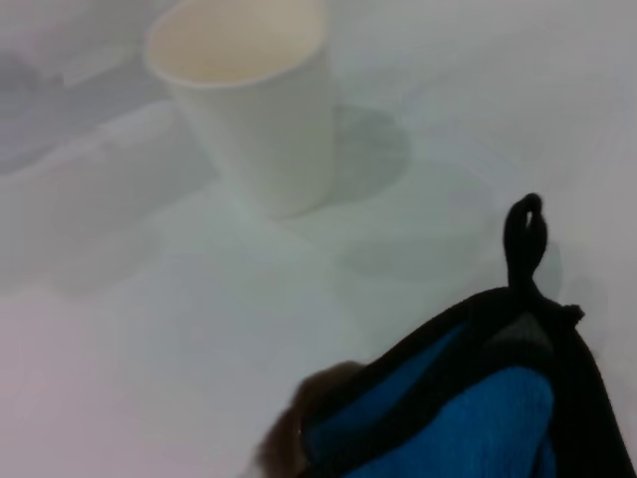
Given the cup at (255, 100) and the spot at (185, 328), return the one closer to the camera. Pretty sure it's the cup at (255, 100).
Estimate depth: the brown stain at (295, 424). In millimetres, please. It's about 216 millimetres away.
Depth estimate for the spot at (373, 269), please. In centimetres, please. 25.3 centimetres from the camera.
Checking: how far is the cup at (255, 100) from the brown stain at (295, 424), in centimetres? Around 11.7 centimetres.
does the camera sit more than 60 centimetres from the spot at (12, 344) nope
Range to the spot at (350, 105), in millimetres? Around 322 millimetres.
